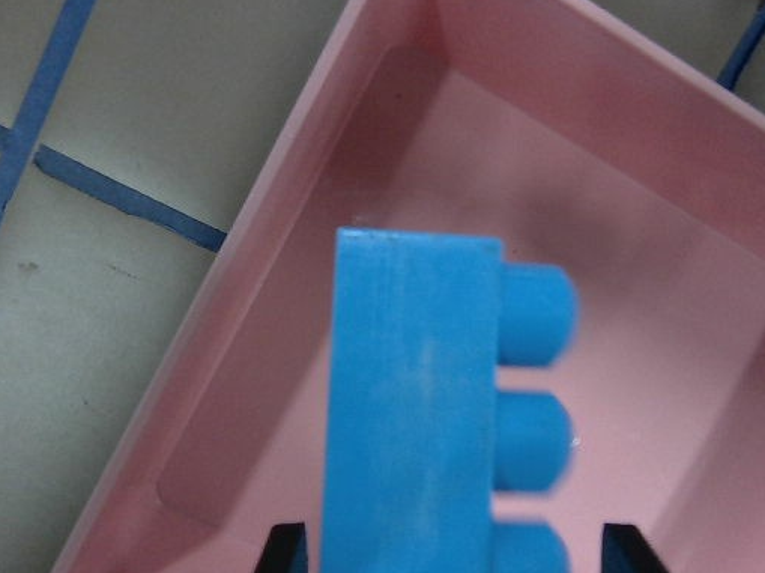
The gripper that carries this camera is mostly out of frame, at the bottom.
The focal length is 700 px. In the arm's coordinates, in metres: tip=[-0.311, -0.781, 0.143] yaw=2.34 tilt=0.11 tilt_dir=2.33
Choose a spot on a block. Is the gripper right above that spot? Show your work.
Block: pixel (420, 566)
Where the gripper would land: (440, 494)
Gap right in the image ≈ -0.005 m
Gap up in the image ≈ -0.020 m
Image right, in the arm's axes = (cos(yaw), sin(yaw)) = (cos(2.34), sin(2.34)) = (-0.696, 0.718)
Image up, in the arm's axes = (-sin(yaw), cos(yaw)) = (-0.718, -0.696)
Move = gap right * image right + gap up * image up = -0.005 * (-0.696, 0.718) + (-0.020) * (-0.718, -0.696) = (0.018, 0.010) m
Goal = tip + move = (-0.311, -0.781) + (0.018, 0.010) = (-0.293, -0.771) m
Distance to move = sqrt(0.018^2 + 0.010^2) = 0.021 m
Lined up (within 0.02 m)? 0.021 >= 0.02, so no
